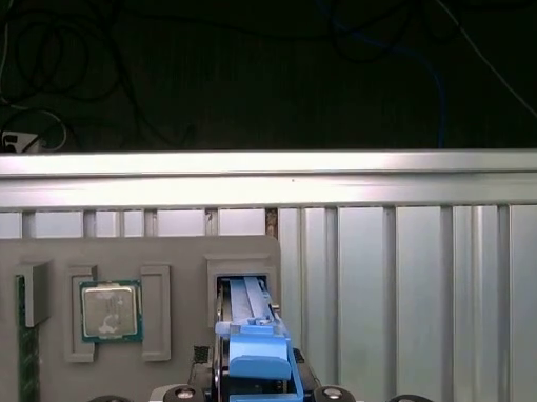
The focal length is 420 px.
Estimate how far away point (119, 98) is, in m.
1.090
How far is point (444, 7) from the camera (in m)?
1.107
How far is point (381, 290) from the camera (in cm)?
28.0
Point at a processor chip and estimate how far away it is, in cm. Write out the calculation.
Location: (111, 303)
Endpoints: (110, 282), (112, 341)
Size in the image = sqrt((112 - 110)^2 + (341 - 282)^2) = 59 px
Actual size ≈ 3.7 cm
Distance from the camera = focal length * actual size / size in the image = 420 * 3.7 / 59 = 26.3 cm
